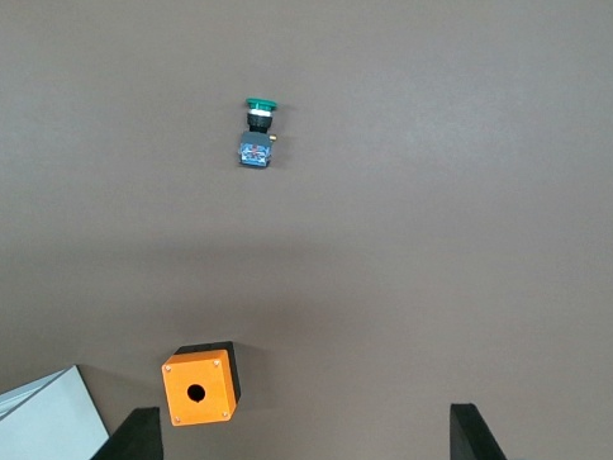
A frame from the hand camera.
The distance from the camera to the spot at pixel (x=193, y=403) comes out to 0.593 metres.
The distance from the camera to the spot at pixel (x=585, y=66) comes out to 0.561 metres.
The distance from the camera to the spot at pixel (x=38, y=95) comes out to 0.624 metres.
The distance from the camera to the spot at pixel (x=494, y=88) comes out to 0.574 metres.
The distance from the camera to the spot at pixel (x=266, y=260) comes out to 0.627 metres.
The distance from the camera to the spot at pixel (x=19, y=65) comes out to 0.621 metres.
